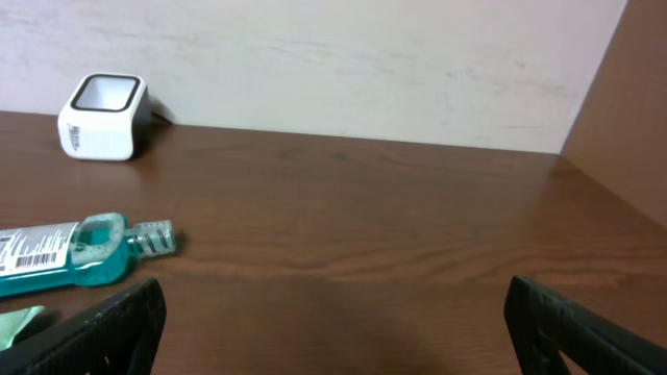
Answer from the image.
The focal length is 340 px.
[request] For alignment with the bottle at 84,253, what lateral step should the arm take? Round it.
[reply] 19 centimeters left, more or less.
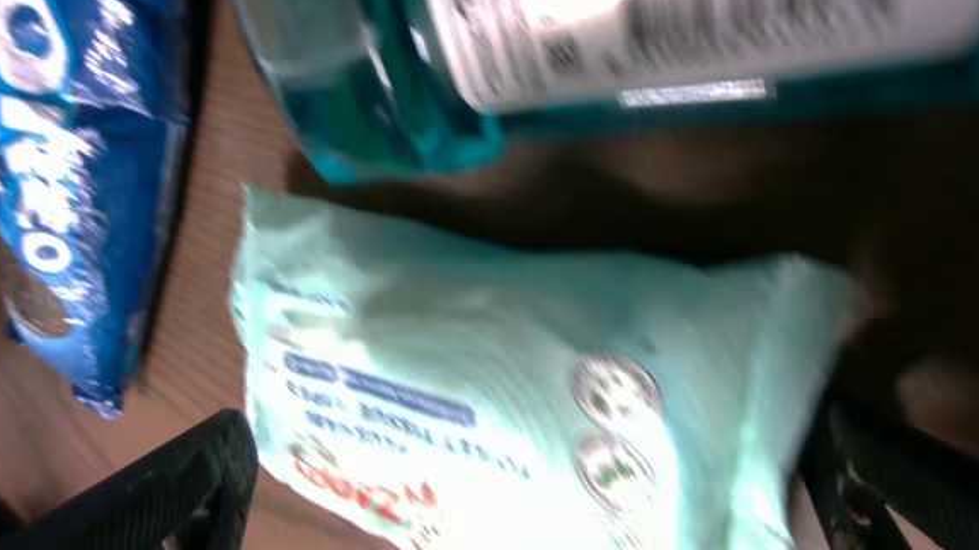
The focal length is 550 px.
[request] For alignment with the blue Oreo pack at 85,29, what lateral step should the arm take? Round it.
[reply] 10 centimeters left, more or less.
